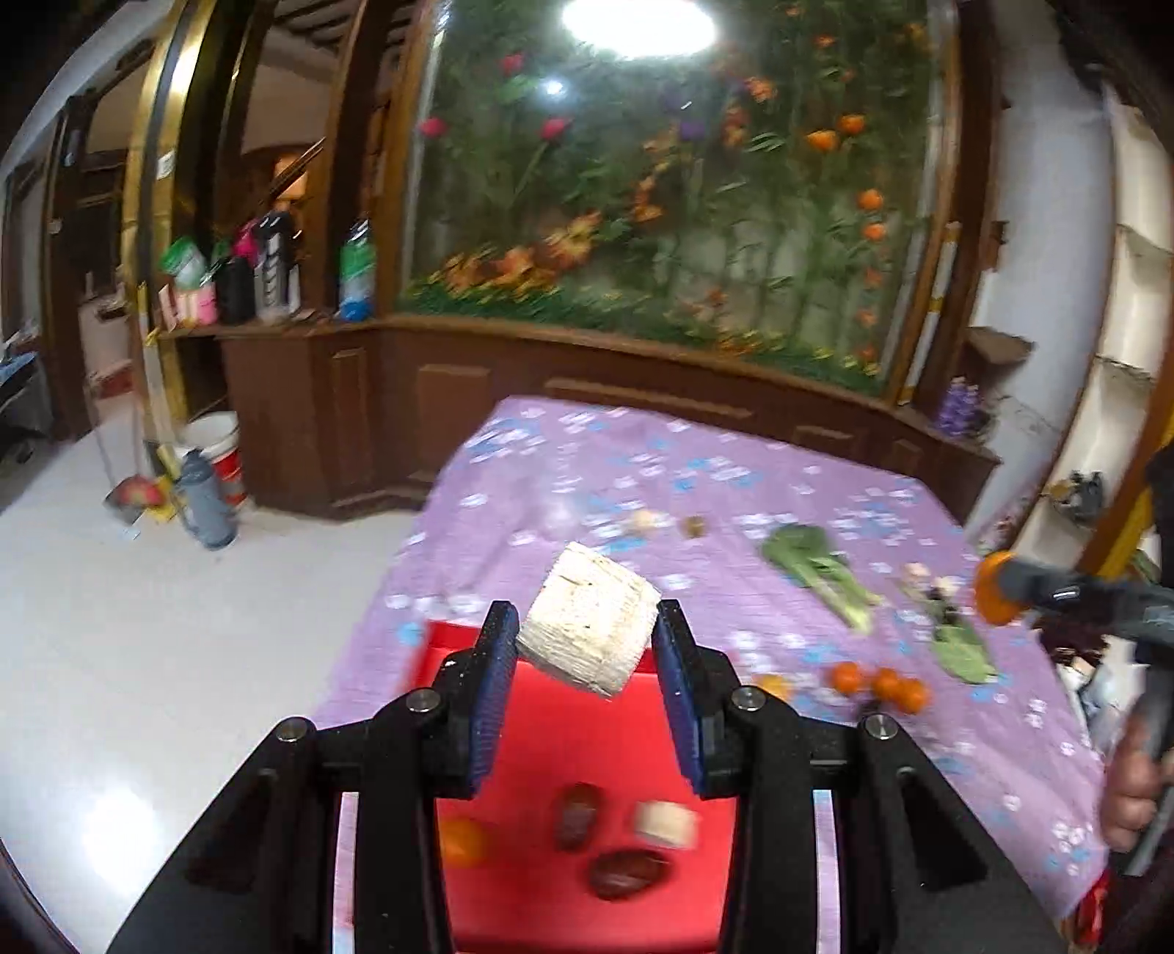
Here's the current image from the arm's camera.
To get rid of the orange at (845, 677) with a single half-width crop, which side should I cut away, right or left?
right
If the image is split into two equal columns numbered 0 and 1 from the right, which holds the orange at (845, 677), column 0 or column 1?
column 0
